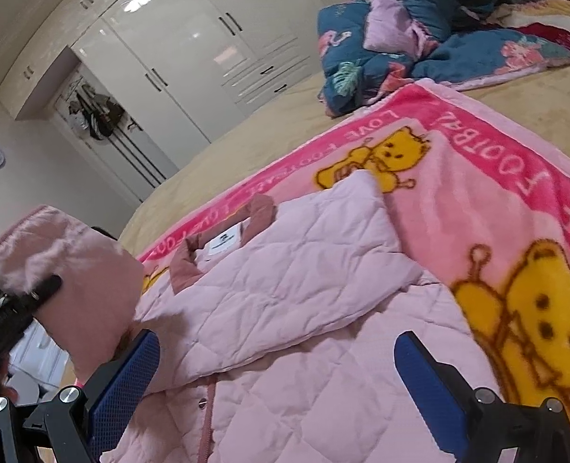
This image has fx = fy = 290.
**need distance the pale pink quilted jacket at x=280, y=368 to the spot at pixel x=260, y=291
Give it in m. Roughly is fine.**
0.09

**The spot at pixel x=373, y=192 — depth (m)? Roughly is fine.**
0.33

**Give me the depth of the spot at pixel x=102, y=199. Give it in m. Roughly is fine.**
2.82

**Given the spot at pixel x=294, y=5 and the pale pink quilted jacket at x=280, y=368, return the one farther from the camera.**
spot at pixel x=294, y=5

